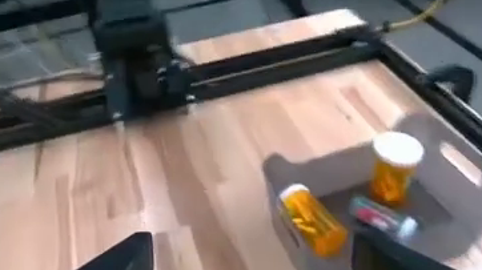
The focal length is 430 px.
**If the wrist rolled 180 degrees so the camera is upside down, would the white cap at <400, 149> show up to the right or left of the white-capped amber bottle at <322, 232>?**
left

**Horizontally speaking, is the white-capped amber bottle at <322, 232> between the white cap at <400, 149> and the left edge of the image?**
yes

